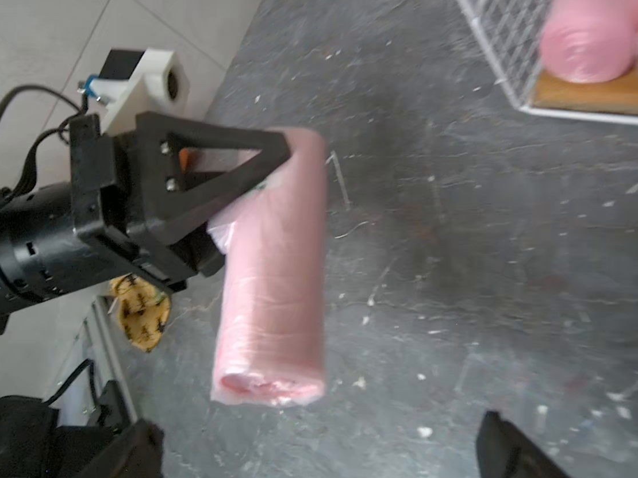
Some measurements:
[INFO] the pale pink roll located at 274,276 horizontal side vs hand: Left.
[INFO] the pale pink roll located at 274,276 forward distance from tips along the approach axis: 8.7 cm.
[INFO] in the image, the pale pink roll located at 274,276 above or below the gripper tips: Above.
